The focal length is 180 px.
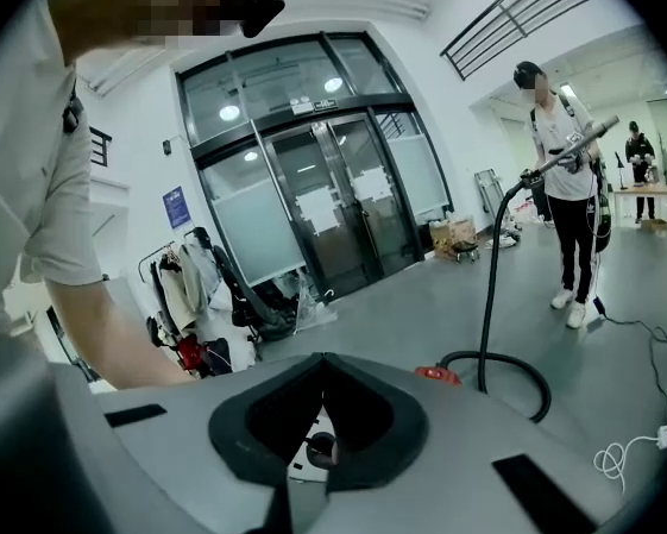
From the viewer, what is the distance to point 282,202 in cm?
215.4

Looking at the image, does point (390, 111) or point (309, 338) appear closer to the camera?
point (309, 338)

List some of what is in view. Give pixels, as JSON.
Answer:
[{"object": "clothes rack", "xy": [183, 281]}]

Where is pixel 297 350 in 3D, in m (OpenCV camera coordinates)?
(-0.343, 0.818, 1.651)

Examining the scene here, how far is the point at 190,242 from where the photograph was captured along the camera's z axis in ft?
4.79

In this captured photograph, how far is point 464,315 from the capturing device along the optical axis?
1.27 metres

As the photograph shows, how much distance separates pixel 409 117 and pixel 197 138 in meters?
3.35

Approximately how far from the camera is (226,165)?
6.421ft

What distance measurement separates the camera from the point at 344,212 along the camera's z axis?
2342mm

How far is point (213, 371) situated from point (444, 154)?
420.8 centimetres

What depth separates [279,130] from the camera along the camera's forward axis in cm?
197.5

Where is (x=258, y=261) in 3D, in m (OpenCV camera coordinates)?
(-0.984, -0.077, 2.244)

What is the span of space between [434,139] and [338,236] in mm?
2300

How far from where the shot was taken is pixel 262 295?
2.49 meters

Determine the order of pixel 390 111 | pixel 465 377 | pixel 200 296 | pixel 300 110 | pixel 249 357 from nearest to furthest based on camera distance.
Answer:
pixel 465 377 < pixel 200 296 < pixel 249 357 < pixel 300 110 < pixel 390 111

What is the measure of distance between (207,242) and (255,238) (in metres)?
0.67

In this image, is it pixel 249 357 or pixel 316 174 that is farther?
pixel 316 174

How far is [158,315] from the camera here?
1.42 metres
